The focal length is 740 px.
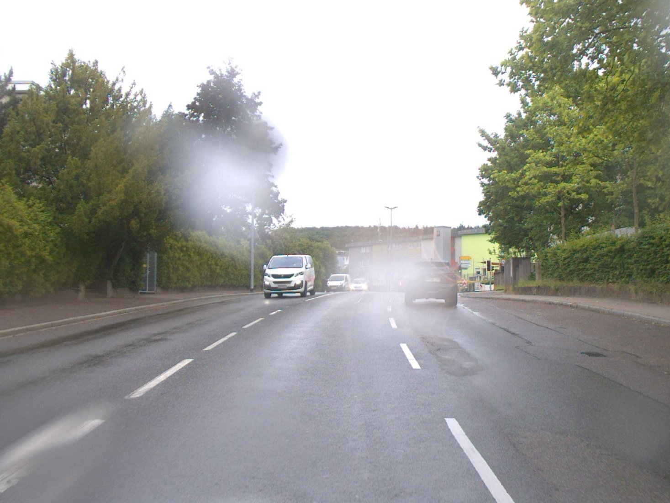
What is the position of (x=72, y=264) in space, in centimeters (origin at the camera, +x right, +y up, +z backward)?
(-898, -40, -2565)

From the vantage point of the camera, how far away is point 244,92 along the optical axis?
5157 cm

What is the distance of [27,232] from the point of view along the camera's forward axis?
22112 millimetres

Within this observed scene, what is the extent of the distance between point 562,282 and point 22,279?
2062 centimetres

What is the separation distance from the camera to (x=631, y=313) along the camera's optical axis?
19241mm

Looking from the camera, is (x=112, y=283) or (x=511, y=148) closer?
(x=112, y=283)

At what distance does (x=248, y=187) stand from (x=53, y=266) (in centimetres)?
3162

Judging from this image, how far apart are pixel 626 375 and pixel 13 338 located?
11074 millimetres

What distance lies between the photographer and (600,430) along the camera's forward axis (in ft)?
21.7

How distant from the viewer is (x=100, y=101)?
26.1 m

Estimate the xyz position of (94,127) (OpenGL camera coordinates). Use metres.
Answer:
(-8.07, 3.98, -25.10)

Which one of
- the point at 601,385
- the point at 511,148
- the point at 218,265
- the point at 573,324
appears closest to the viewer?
the point at 601,385

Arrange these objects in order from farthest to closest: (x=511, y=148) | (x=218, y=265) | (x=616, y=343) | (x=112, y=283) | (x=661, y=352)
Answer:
(x=218, y=265)
(x=511, y=148)
(x=112, y=283)
(x=616, y=343)
(x=661, y=352)

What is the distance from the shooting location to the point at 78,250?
85.6 ft

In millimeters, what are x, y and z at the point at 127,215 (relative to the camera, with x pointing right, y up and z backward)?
(-7020, 1151, -25256)

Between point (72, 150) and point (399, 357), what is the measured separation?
1857 cm

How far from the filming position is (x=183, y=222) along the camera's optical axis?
29.2 metres

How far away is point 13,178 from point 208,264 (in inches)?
773

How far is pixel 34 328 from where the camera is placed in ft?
53.1

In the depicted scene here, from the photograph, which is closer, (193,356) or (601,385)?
(601,385)

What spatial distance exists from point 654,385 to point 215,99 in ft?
151

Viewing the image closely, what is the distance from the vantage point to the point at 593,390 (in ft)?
27.9

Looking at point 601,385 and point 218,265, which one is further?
point 218,265
